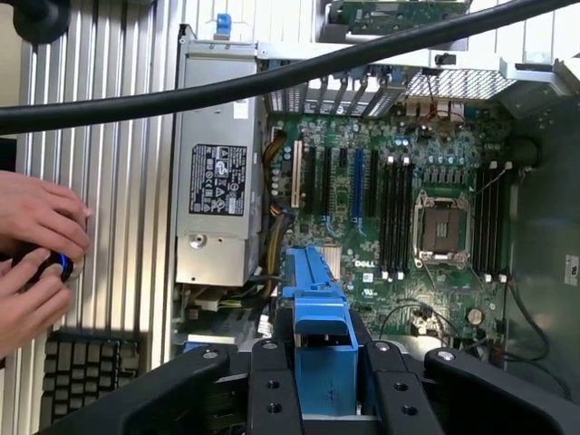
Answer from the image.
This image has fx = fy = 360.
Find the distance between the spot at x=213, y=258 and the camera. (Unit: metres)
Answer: ~0.328 m
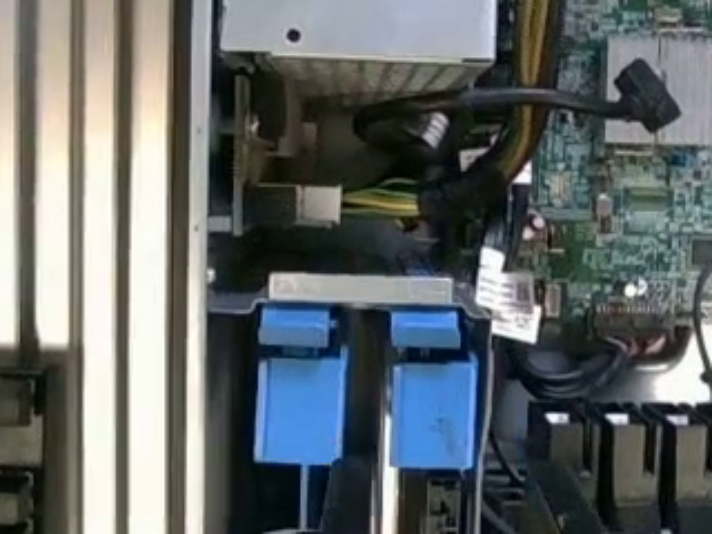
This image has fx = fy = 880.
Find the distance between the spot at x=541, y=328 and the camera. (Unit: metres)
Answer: ~0.357 m
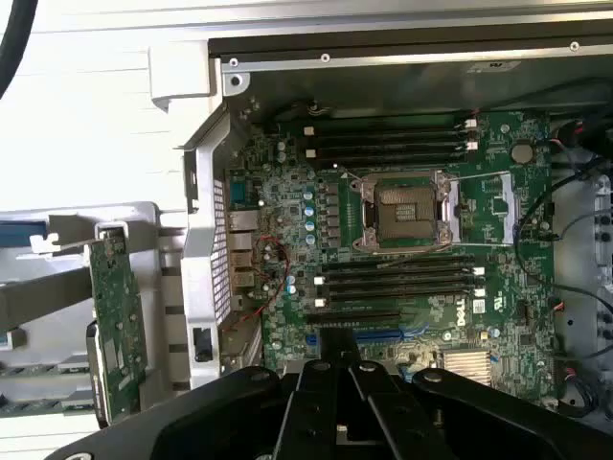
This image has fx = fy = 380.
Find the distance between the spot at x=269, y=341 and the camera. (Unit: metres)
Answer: ~0.367 m
